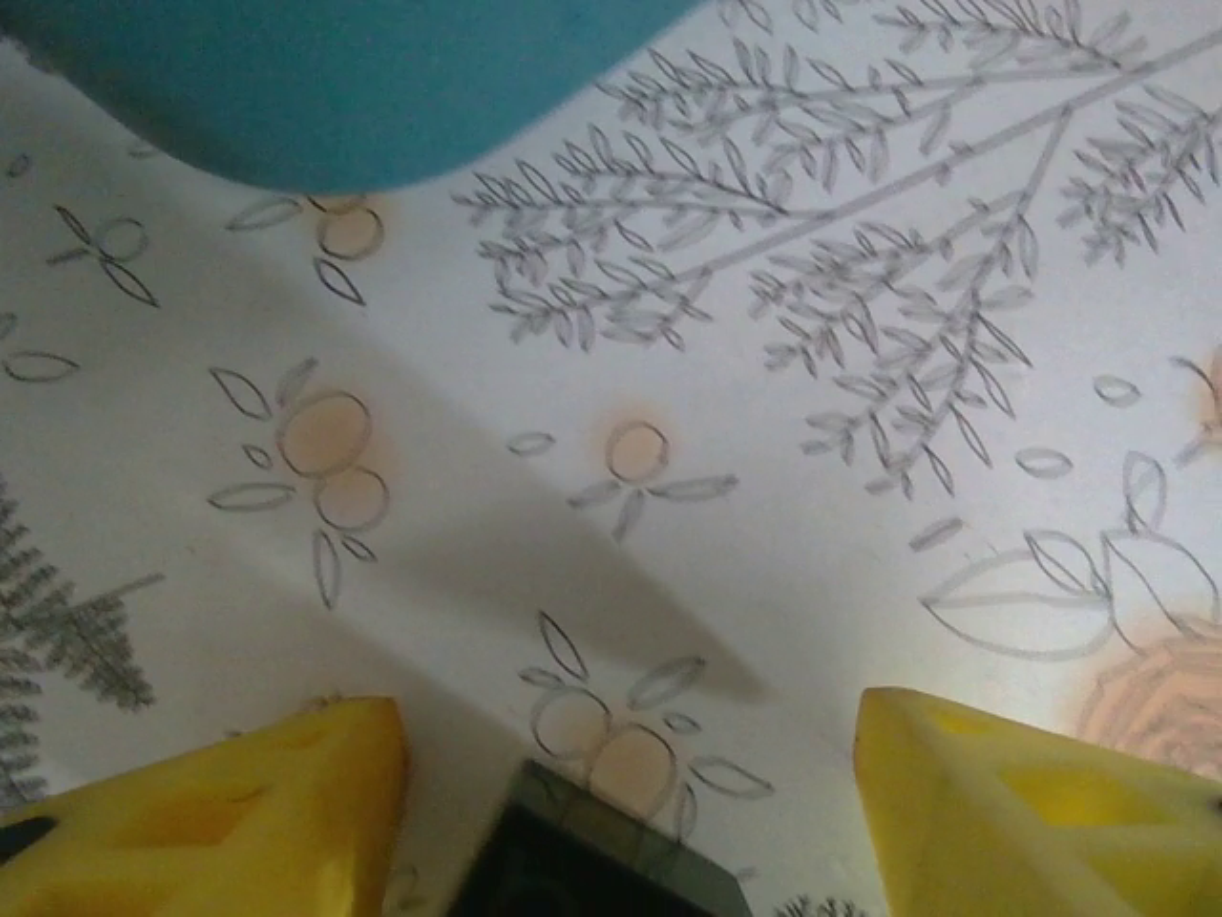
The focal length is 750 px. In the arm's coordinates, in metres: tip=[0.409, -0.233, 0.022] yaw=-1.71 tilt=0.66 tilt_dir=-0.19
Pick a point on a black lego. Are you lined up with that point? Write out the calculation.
Black lego: at (594, 862)
Going straight down, the gripper lands at: (630, 728)
Error right in the picture ≈ -0.006 m
Error up in the picture ≈ -0.010 m
Picture right, in the arm's axes = (cos(yaw), sin(yaw)) = (cos(-1.71), sin(-1.71)) = (-0.139, -0.990)
Picture up, in the arm's axes = (-sin(yaw), cos(yaw)) = (0.990, -0.139)
Move = error right * picture right + error up * picture up = -0.006 * (-0.139, -0.990) + (-0.010) * (0.990, -0.139) = (-0.009, 0.007) m
New position = tip + move = (0.409, -0.233) + (-0.009, 0.007) = (0.400, -0.226) m
Distance to move = sqrt((-0.009)^2 + 0.007^2) = 0.011 m
Lined up (within 0.02 m)? 0.011 < 0.02, so yes
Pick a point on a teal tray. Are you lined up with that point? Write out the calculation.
Teal tray: at (344, 79)
Going straight down, the gripper lands at: (630, 728)
Error right in the picture ≈ -0.030 m
Error up in the picture ≈ 0.067 m
Picture right, in the arm's axes = (cos(yaw), sin(yaw)) = (cos(-1.71), sin(-1.71)) = (-0.139, -0.990)
Picture up, in the arm's axes = (-sin(yaw), cos(yaw)) = (0.990, -0.139)
Move = error right * picture right + error up * picture up = -0.030 * (-0.139, -0.990) + 0.067 * (0.990, -0.139) = (0.071, 0.020) m
New position = tip + move = (0.409, -0.233) + (0.071, 0.020) = (0.480, -0.213) m
Distance to move = sqrt(0.071^2 + 0.020^2) = 0.074 m
Lined up (within 0.02 m)? 0.074 >= 0.02, so no
